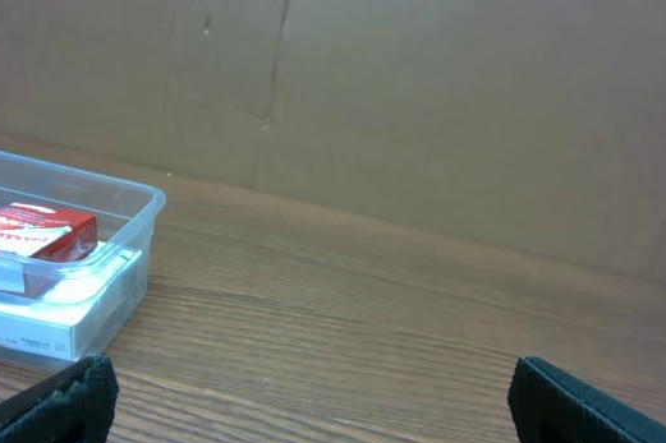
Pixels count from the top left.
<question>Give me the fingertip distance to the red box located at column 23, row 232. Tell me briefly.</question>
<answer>I estimate 0.291 meters.</answer>
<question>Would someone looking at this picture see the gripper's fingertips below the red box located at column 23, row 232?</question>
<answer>Yes.</answer>
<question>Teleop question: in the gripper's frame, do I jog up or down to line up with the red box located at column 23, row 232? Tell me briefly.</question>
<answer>It's down in the gripper's frame.</answer>
